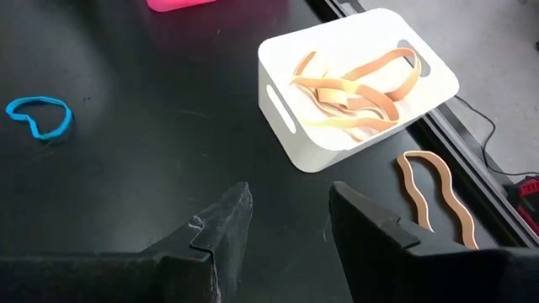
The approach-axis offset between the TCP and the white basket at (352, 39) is twenty-seven centimetres.
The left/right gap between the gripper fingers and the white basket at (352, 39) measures nine centimetres to the right.
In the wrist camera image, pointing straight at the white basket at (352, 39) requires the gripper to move up.
